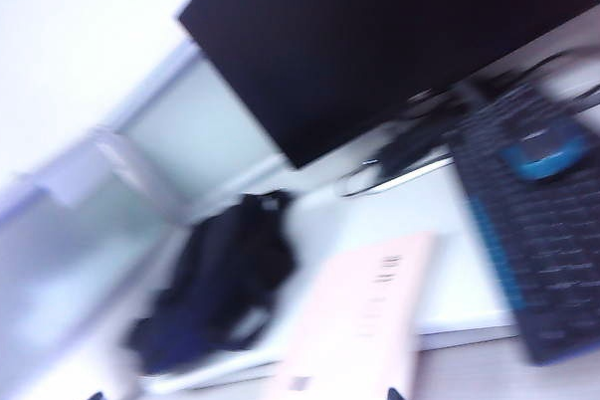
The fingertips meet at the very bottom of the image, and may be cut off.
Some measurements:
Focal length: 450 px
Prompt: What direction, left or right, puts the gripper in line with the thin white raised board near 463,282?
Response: That's right.

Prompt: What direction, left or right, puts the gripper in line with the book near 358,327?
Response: That's right.

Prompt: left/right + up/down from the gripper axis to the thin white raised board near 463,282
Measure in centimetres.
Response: You'd move 16.1 centimetres to the right and 18.6 centimetres down.

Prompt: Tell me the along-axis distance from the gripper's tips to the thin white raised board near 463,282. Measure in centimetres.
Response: That'd be 27.0 centimetres.

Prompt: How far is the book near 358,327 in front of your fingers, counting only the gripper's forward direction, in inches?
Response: 10.2 inches in the pointing direction.

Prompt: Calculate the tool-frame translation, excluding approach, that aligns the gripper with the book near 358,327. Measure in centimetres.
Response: Aligning the claw with the book near 358,327 in the end effector's frame takes 6.7 centimetres to the right and 23.5 centimetres down.

